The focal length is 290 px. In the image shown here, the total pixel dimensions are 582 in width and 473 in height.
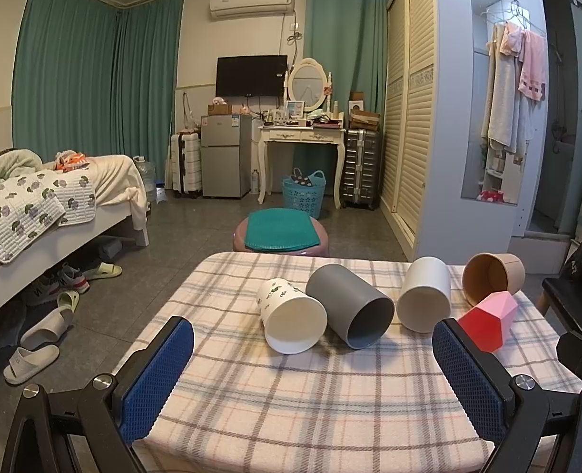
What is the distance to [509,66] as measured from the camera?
3.132 feet

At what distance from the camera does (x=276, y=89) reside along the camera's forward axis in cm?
262.8

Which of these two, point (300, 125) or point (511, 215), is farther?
point (300, 125)

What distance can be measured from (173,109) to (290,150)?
147.6 centimetres

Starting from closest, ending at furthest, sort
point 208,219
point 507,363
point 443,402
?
point 443,402, point 507,363, point 208,219

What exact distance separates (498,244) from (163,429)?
69.23 inches

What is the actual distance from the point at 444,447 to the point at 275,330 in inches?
8.20

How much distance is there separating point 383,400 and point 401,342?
9.5cm

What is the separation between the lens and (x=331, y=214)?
2.399 metres

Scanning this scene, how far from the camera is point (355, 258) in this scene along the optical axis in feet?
5.533

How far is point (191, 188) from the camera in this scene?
109.31 inches

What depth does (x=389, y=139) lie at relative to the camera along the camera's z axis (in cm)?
234.0

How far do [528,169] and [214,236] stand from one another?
2.000 m

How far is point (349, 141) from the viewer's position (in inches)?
93.23

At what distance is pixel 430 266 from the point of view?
0.365m

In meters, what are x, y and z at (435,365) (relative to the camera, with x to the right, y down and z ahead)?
(0.162, 0.147, 0.281)

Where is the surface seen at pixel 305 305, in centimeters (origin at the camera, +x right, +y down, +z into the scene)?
(1.5, 7.2, 30.2)

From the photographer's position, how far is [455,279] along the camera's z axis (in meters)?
0.455

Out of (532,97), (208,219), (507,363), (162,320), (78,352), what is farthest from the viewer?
(208,219)

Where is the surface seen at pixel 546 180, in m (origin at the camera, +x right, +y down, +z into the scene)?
(2.391, -0.543, 1.945)

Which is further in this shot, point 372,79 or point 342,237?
point 372,79

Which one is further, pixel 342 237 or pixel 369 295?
pixel 342 237

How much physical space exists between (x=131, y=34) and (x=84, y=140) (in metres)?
1.432
